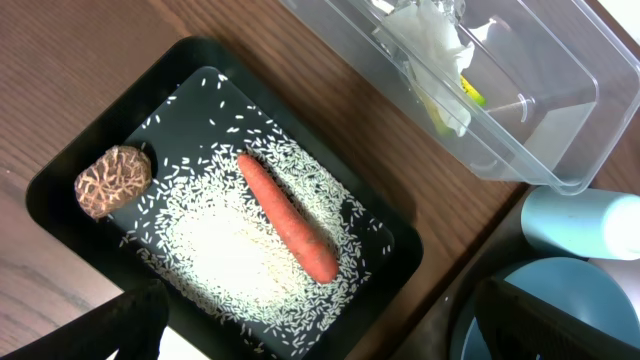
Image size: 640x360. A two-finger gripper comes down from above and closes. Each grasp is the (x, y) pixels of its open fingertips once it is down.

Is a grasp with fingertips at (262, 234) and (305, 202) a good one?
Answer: Yes

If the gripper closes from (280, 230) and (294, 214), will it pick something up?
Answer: No

